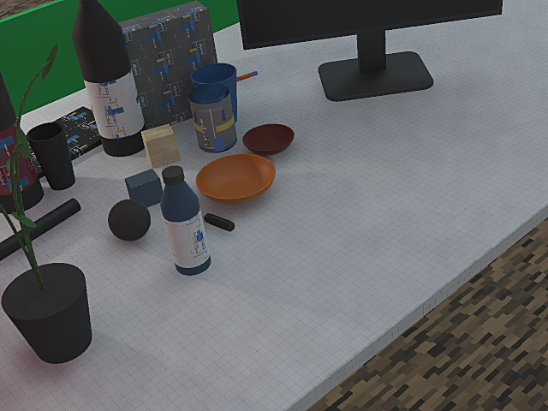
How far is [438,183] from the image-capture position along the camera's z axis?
1.21 metres

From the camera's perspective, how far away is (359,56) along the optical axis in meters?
1.52

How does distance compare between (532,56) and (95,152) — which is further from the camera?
(532,56)

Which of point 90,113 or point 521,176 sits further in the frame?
point 90,113

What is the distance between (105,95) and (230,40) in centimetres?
54.5

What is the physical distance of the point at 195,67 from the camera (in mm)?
1433

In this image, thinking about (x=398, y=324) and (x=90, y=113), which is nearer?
(x=398, y=324)

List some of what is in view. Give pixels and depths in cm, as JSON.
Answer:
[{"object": "box", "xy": [168, 59], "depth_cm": 139.8}, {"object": "bowl", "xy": [268, 139], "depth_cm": 137.5}, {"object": "bottle", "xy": [184, 223], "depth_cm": 103.5}, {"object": "can", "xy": [213, 117], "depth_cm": 131.8}]

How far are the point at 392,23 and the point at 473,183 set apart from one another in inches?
17.14

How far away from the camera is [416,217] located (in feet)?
3.75

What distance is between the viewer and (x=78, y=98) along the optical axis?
1.62m

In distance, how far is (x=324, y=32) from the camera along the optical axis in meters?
1.47

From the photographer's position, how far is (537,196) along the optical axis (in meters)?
1.15

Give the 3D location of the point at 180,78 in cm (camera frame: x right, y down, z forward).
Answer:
(-18.2, -24.7, 142.9)

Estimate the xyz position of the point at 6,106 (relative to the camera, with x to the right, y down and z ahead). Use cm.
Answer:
(-43.3, -16.0, 119.1)

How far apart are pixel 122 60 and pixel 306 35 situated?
1.253ft

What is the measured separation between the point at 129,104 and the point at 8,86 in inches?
25.61

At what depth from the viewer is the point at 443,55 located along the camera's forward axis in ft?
5.21
